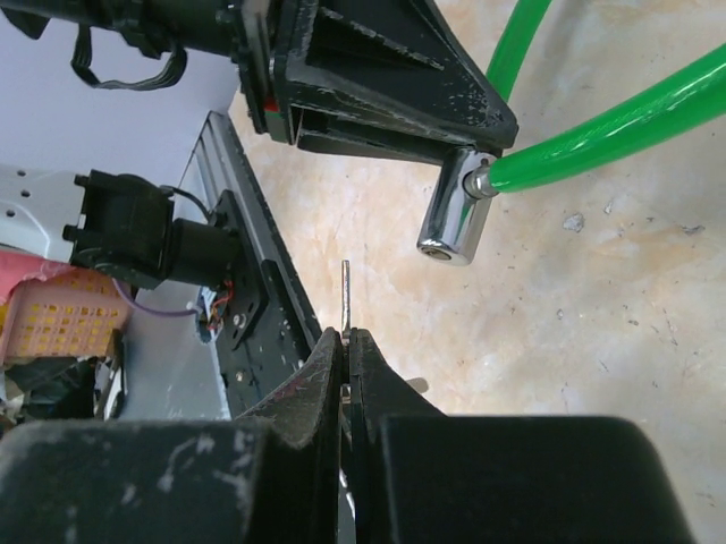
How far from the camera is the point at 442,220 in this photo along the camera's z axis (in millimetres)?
158

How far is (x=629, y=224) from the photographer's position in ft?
0.559

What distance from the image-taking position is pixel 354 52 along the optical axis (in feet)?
0.495

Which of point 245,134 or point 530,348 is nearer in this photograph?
point 530,348

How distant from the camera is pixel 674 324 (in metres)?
0.152

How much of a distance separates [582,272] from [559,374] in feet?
0.140

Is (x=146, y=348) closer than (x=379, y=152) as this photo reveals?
No

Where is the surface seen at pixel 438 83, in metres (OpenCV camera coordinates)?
(0.027, -0.068, 0.156)

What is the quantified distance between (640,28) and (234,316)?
368 mm

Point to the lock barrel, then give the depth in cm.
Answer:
(450, 217), 15.7 cm

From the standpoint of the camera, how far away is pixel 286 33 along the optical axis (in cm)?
13.4

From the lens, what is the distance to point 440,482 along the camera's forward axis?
0.103 ft

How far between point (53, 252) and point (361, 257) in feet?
0.813

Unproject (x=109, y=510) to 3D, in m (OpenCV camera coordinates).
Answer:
(-0.017, 0.016, 0.030)

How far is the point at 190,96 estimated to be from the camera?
647mm

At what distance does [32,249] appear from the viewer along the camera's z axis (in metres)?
0.348

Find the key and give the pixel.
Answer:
(346, 297)

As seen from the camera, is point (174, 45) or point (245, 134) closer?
point (174, 45)

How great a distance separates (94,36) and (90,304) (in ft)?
1.382
